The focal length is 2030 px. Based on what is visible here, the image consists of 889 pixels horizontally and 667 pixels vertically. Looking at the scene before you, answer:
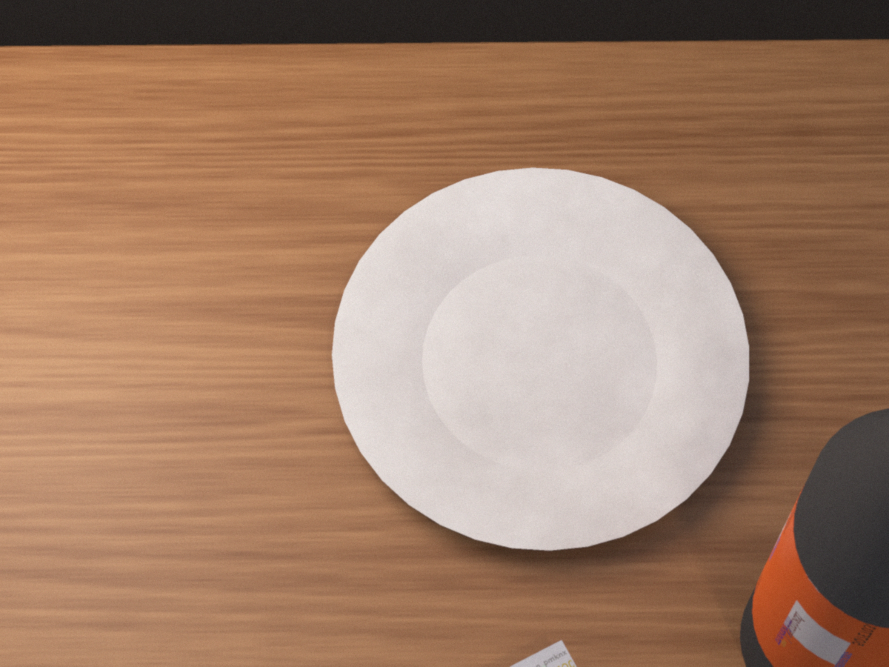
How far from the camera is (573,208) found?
999mm

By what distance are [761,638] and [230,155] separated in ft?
1.188

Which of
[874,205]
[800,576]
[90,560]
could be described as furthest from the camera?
[874,205]

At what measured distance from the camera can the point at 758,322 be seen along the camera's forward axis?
98.7 centimetres

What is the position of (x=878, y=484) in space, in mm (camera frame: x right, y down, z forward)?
(153, 53, 715)

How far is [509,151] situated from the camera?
1.026 metres

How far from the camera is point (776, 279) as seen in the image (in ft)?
3.271

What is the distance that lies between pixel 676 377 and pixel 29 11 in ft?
1.479

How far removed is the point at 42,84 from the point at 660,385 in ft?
1.153

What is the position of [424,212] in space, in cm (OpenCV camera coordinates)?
(-1.0, -5.9, 99.4)

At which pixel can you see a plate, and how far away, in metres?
[541,359], 0.974 metres

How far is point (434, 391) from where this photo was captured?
967 mm

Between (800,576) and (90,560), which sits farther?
(90,560)

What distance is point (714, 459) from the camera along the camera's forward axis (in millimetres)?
942

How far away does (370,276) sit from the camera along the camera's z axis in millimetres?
981

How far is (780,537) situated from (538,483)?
0.152m

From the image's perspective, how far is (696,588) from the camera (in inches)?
36.68

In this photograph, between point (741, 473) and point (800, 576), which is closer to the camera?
point (800, 576)
